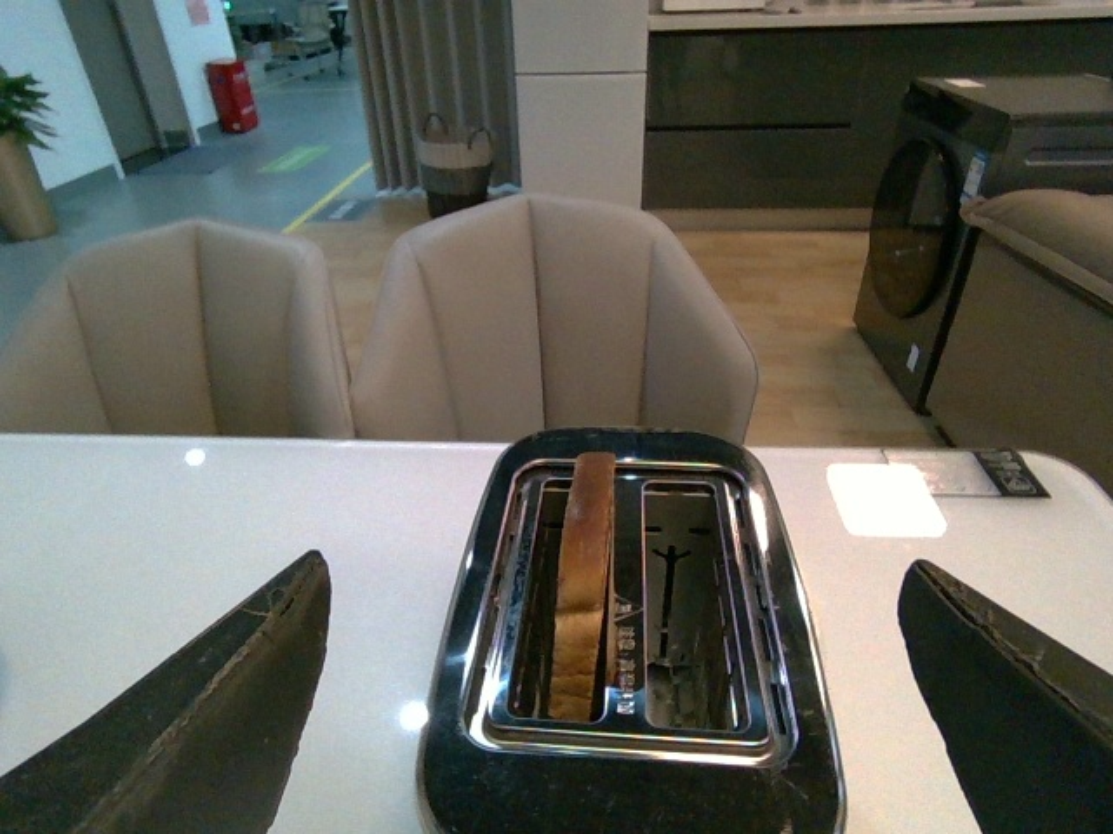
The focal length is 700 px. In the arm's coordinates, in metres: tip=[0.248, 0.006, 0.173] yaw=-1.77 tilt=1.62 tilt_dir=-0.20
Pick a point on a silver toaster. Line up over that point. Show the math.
Silver toaster: pixel (630, 765)
Going straight down, the gripper lands: below the image
Offset right in the image ~ 0.013 m
Offset up in the image ~ 0.078 m
Image right, in the arm's axes = (cos(yaw), sin(yaw)) = (cos(-1.77), sin(-1.77)) = (-0.198, -0.980)
Image up, in the arm's axes = (-sin(yaw), cos(yaw)) = (0.980, -0.198)
Move = offset right * image right + offset up * image up = 0.013 * (-0.198, -0.980) + 0.078 * (0.980, -0.198) = (0.074, -0.028) m
Target = tip + move = (0.248, 0.006) + (0.074, -0.028) = (0.322, -0.022) m
Distance to move = sqrt(0.074**2 + (-0.028)**2) = 0.079 m
Lined up to begin with (within 0.02 m)? 0.079 >= 0.02, so no
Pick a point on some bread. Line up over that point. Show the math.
Bread: pixel (583, 582)
Going straight down, the gripper lands: below the image
Offset right in the image ~ -0.001 m
Offset up in the image ~ 0.136 m
Image right, in the arm's axes = (cos(yaw), sin(yaw)) = (cos(-1.77), sin(-1.77)) = (-0.198, -0.980)
Image up, in the arm's axes = (-sin(yaw), cos(yaw)) = (0.980, -0.198)
Move = offset right * image right + offset up * image up = -0.001 * (-0.198, -0.980) + 0.136 * (0.980, -0.198) = (0.133, -0.026) m
Target = tip + move = (0.248, 0.006) + (0.133, -0.026) = (0.381, -0.020) m
Distance to move = sqrt(0.133**2 + (-0.026)**2) = 0.136 m
Lined up to begin with (within 0.02 m)? 0.136 >= 0.02, so no
